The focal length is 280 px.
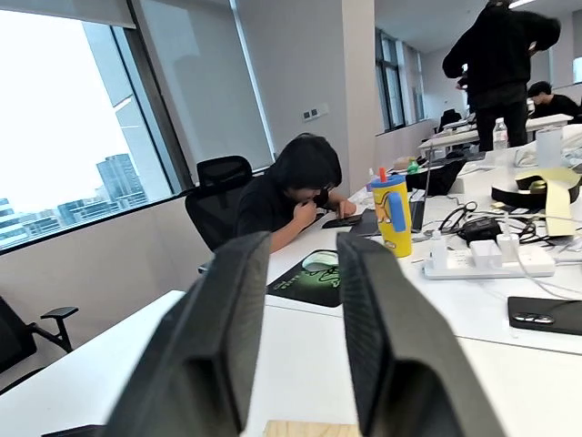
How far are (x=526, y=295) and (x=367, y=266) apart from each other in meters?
0.561

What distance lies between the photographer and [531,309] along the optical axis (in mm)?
430

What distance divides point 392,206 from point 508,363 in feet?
1.279

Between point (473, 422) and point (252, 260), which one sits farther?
point (252, 260)

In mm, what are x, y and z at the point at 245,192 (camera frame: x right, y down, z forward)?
(-207, -153, 1106)

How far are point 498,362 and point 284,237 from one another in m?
0.750

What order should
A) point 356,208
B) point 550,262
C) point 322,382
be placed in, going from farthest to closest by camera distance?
point 356,208 → point 550,262 → point 322,382

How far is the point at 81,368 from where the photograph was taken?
1.907 feet

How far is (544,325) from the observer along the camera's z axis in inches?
15.50

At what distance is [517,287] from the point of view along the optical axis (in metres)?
0.502

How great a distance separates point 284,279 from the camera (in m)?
0.771

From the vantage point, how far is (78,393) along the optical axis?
0.505 meters

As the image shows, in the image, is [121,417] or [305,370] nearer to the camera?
[121,417]

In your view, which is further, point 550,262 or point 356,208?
point 356,208

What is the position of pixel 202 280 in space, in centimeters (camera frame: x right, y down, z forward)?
(-2.4, 1.3, 7.0)

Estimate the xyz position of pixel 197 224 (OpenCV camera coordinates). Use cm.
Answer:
(-49.3, -3.1, 137.4)

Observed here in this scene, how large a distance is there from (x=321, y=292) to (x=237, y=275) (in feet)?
1.986

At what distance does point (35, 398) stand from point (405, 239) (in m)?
0.855

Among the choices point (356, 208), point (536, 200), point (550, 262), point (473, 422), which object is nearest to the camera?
point (473, 422)

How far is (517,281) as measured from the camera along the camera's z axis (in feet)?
1.692

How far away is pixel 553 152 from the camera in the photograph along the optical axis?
42.04 inches

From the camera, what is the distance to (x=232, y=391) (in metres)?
0.063

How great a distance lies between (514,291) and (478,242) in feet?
0.360
